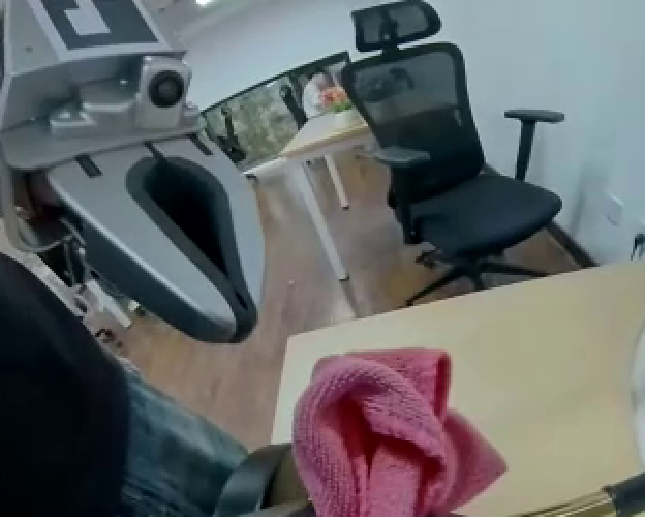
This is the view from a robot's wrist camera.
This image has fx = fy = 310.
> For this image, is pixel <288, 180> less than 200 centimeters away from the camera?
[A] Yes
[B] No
[B]
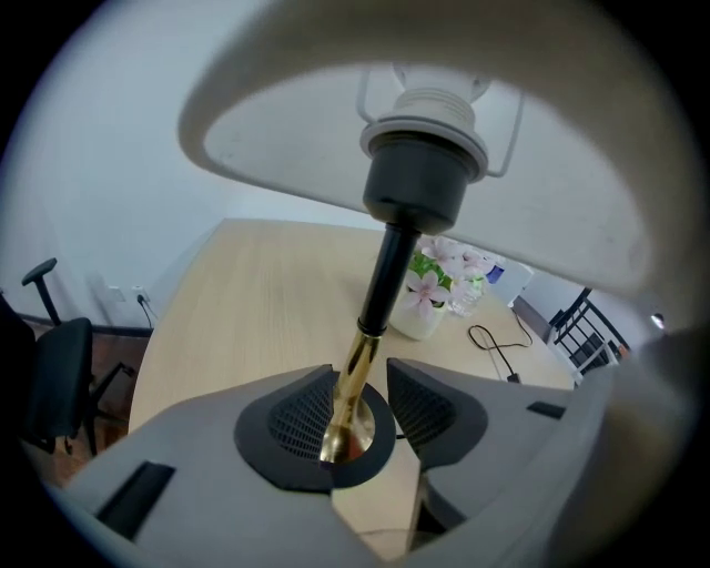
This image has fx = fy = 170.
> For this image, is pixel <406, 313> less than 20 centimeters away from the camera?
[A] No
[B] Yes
[A]
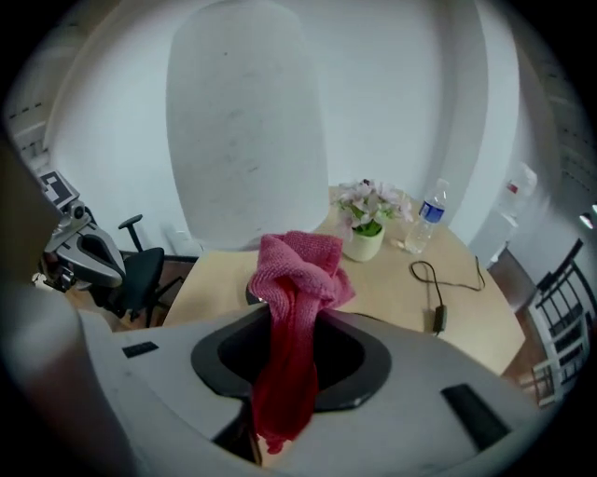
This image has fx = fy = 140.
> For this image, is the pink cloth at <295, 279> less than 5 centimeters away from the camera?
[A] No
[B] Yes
[A]
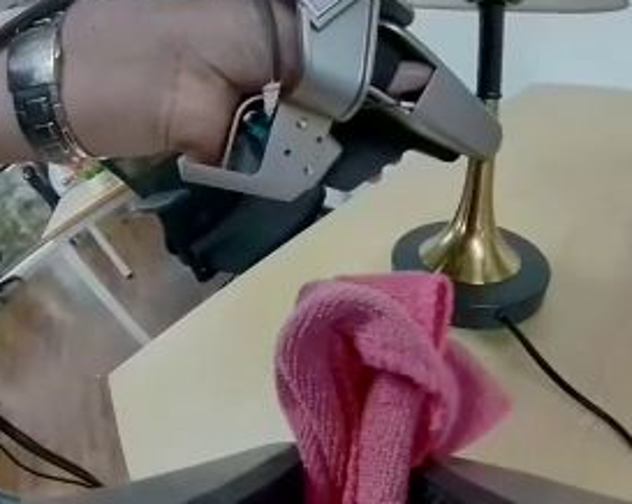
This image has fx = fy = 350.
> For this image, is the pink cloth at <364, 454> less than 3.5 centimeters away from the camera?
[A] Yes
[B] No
[B]
